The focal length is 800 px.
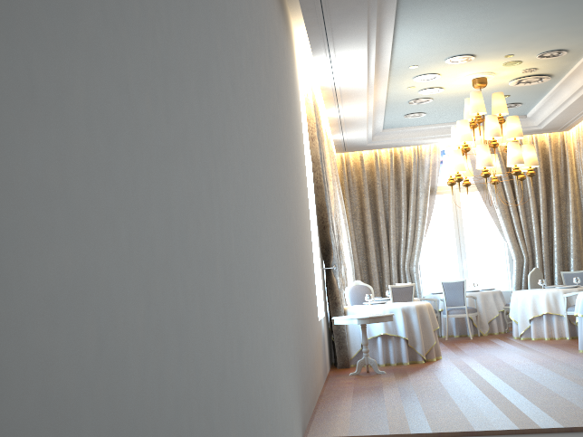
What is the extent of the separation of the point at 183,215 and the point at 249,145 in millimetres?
2057

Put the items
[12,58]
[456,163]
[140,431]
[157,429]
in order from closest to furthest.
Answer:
[12,58] < [140,431] < [157,429] < [456,163]

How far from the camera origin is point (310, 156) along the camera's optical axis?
11.6m

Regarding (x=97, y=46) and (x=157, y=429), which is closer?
(x=97, y=46)

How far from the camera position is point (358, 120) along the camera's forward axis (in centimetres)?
1449

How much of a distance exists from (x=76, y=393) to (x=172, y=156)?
1.24 meters

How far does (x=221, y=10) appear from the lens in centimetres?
420

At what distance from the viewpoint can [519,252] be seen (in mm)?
17403

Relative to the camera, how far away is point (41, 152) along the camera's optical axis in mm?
1598

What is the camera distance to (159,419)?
234 cm

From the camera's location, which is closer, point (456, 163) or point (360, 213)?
point (456, 163)

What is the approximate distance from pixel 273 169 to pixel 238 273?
7.47ft

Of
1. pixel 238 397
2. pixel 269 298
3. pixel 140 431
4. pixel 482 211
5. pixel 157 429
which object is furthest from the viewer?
pixel 482 211

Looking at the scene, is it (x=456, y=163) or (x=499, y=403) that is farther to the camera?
(x=456, y=163)

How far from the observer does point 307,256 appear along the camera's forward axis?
907 centimetres

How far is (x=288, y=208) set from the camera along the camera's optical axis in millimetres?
7187

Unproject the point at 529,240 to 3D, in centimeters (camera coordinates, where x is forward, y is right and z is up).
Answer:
(1748, 501, -45)

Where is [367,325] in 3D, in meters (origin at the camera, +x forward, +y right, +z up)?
(11.70, 1.07, -1.53)

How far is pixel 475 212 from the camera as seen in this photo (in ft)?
80.3

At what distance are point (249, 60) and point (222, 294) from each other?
2204 millimetres

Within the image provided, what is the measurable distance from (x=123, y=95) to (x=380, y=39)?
27.7ft

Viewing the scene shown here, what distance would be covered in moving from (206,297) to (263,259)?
6.35ft

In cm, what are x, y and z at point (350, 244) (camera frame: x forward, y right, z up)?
(1650, 119, -53)
